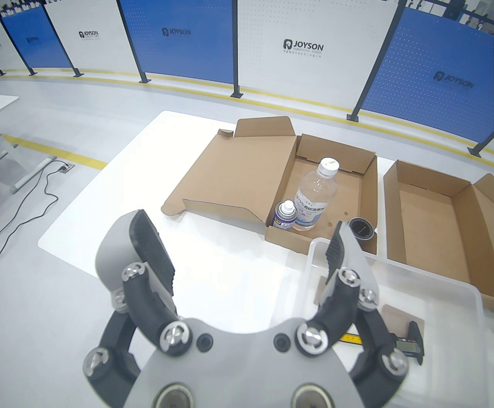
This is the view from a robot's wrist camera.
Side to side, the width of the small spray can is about 0.04 meters.
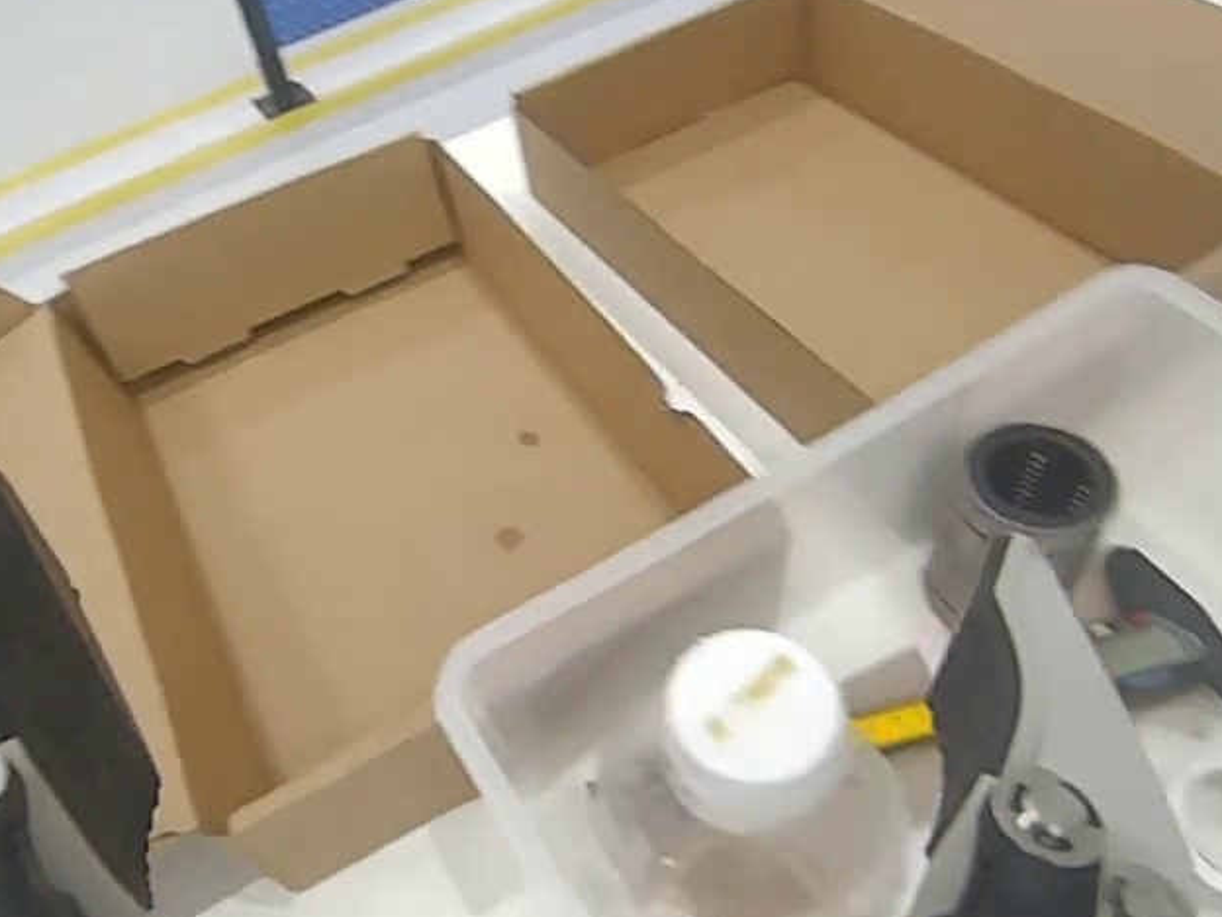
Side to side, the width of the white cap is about 0.03 meters.
